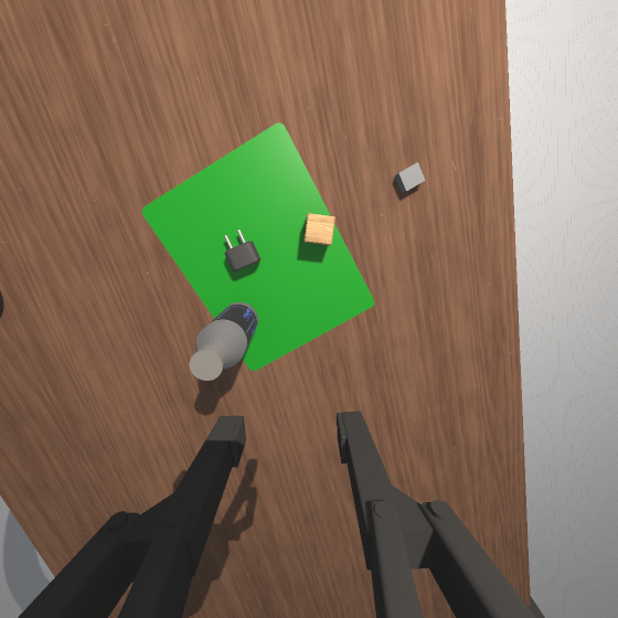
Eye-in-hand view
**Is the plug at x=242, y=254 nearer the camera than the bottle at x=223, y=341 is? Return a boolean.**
False

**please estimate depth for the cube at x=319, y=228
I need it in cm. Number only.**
33.3

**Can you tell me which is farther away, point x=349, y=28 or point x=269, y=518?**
point x=269, y=518

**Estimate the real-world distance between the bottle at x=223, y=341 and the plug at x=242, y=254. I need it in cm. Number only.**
13.2

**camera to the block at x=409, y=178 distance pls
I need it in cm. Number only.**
34.2

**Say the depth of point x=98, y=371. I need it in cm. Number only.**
40.2

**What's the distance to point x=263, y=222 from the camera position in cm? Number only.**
36.1

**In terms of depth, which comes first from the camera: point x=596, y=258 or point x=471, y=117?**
point x=471, y=117

